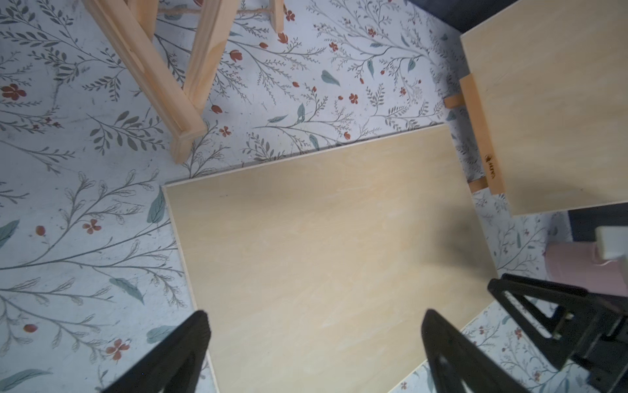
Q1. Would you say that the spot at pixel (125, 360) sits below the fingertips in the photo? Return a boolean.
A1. True.

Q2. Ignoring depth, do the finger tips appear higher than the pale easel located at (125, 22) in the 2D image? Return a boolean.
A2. False.

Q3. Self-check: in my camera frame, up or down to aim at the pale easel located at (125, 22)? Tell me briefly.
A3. Direction: up.

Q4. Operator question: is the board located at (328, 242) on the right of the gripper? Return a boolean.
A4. true

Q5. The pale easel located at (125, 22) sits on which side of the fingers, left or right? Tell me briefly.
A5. The pale easel located at (125, 22)? left.

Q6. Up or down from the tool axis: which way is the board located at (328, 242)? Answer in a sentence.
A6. Go down.

